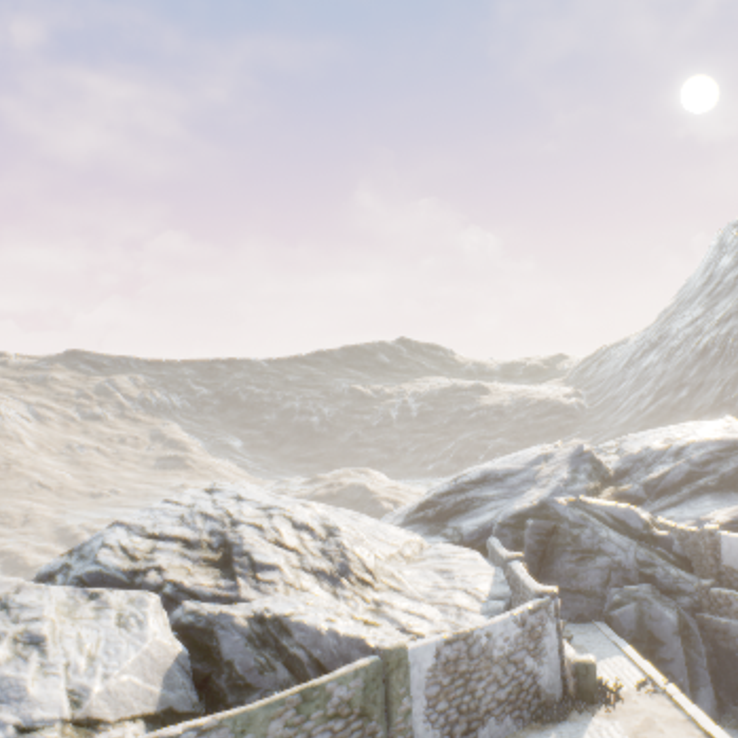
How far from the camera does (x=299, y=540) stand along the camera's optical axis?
27.6 m

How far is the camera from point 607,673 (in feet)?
74.7

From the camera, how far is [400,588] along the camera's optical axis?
26346mm

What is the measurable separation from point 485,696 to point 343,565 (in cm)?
804

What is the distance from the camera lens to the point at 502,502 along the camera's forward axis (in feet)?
123

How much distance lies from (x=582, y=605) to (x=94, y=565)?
60.7 feet

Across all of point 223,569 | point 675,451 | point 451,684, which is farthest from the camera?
point 675,451

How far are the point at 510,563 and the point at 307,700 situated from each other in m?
12.3

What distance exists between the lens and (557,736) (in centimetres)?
1902

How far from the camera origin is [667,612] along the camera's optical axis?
27.1 meters

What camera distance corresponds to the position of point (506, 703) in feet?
64.6

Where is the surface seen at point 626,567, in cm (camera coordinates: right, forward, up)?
(1114, 2866, -845)

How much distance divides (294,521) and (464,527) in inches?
443

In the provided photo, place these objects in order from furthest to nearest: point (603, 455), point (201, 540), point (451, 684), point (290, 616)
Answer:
point (603, 455), point (201, 540), point (290, 616), point (451, 684)

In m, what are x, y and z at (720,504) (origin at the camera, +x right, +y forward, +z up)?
(18.68, 34.42, -7.24)

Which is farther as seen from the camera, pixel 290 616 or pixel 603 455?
pixel 603 455

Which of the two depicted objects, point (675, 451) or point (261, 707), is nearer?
point (261, 707)

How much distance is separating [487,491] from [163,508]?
1805cm

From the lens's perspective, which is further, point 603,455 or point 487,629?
point 603,455

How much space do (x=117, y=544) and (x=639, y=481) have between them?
90.3ft

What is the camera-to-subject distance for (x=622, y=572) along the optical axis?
28.7m

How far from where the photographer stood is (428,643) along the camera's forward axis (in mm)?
18547

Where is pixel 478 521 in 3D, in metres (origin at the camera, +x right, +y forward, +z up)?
(6.05, 36.29, -7.92)
